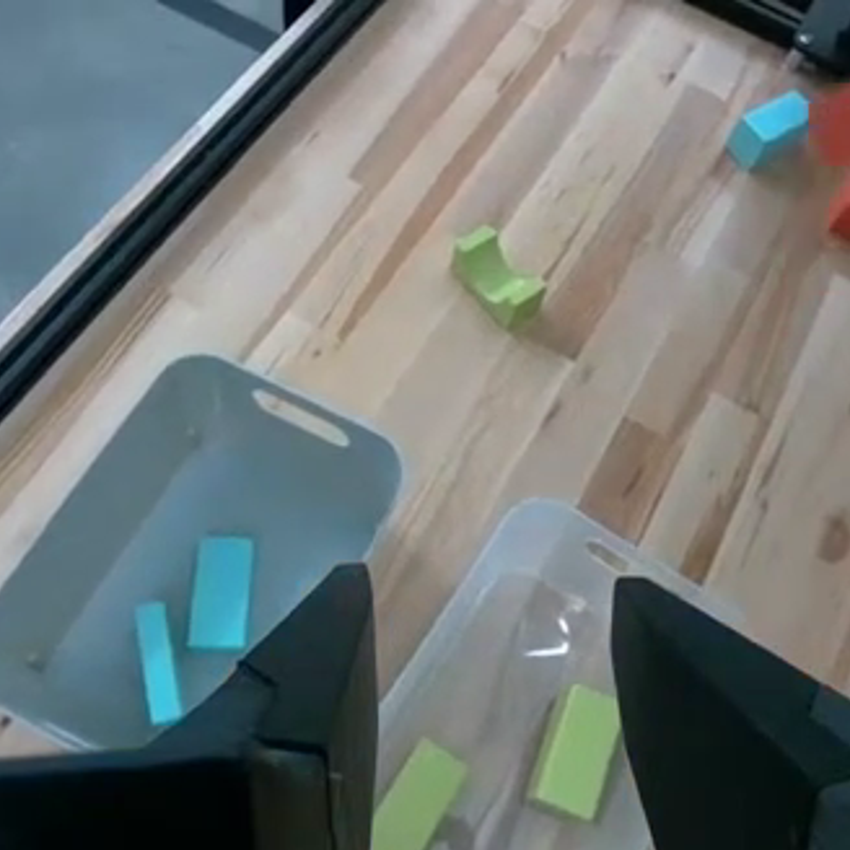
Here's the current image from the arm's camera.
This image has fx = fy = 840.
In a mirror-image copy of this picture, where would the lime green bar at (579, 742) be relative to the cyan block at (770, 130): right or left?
right

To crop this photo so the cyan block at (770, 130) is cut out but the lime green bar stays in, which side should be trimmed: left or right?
right

